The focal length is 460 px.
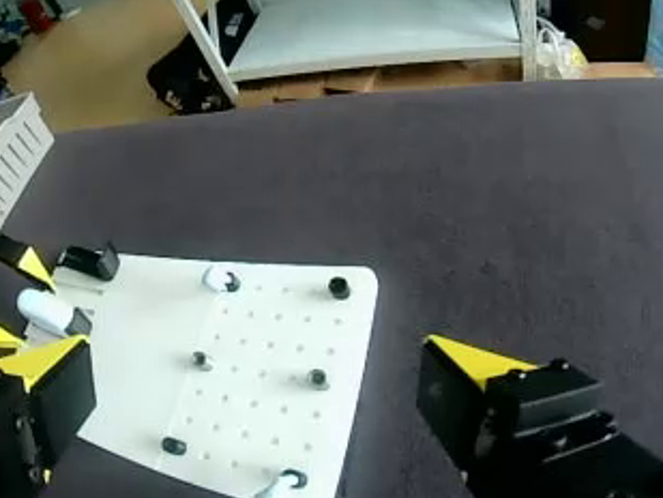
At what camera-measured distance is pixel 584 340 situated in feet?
0.779

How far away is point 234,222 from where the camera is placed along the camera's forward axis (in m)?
0.361

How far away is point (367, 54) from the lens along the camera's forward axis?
1428mm

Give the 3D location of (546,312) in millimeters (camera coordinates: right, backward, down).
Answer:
(131, -255, 42)

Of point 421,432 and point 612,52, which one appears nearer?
point 421,432

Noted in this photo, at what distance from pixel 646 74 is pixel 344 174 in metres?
1.494

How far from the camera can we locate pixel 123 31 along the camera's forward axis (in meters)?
2.589

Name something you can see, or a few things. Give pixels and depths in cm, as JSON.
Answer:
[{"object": "board", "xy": [254, 385], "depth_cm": 27.4}]

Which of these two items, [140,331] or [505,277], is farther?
[140,331]

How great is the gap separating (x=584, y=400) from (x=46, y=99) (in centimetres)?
310.4

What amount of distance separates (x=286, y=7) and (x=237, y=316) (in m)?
1.832

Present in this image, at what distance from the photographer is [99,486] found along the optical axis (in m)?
0.258

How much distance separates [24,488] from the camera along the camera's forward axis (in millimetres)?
61

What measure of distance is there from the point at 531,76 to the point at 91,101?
2.158 m

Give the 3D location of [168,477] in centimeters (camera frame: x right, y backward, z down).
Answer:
(-9.9, -25.5, 15.2)

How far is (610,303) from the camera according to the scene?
0.243 metres

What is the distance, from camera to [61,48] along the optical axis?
283.6 cm

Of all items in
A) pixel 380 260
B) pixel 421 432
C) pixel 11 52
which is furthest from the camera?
pixel 11 52
